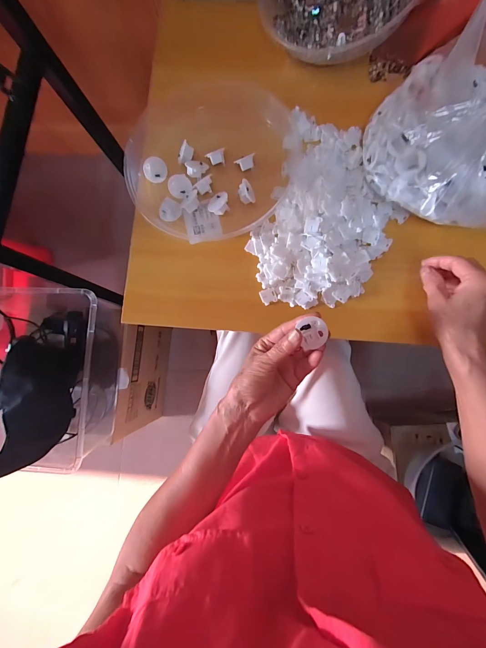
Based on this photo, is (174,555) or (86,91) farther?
(86,91)

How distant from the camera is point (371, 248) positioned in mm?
398

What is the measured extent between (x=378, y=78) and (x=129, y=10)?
55.1 centimetres

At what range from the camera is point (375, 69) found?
0.436 meters

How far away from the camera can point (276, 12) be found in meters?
0.447

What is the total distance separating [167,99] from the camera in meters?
0.440

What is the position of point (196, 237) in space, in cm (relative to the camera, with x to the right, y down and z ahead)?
(-6.7, -12.3, 42.9)

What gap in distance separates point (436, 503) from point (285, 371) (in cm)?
62.2

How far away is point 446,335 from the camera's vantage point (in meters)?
0.317

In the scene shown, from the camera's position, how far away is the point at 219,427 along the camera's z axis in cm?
31.6

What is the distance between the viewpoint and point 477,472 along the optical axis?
310mm

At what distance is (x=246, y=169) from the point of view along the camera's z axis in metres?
0.422

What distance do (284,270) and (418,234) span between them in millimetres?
191

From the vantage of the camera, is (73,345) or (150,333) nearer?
(73,345)

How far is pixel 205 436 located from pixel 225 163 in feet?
1.214

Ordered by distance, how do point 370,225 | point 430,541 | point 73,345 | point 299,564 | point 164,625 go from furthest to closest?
point 73,345
point 370,225
point 430,541
point 299,564
point 164,625

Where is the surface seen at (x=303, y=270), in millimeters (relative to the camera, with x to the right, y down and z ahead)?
(81, -71, 399)

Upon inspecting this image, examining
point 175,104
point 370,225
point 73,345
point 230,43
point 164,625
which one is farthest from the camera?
point 73,345

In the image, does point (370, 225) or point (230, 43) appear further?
point (230, 43)

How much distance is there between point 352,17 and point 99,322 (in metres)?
0.651

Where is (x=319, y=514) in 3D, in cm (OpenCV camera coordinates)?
(7.3, 18.1, 28.6)

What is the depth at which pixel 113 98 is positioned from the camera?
712 mm

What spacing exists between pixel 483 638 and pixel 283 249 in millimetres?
375
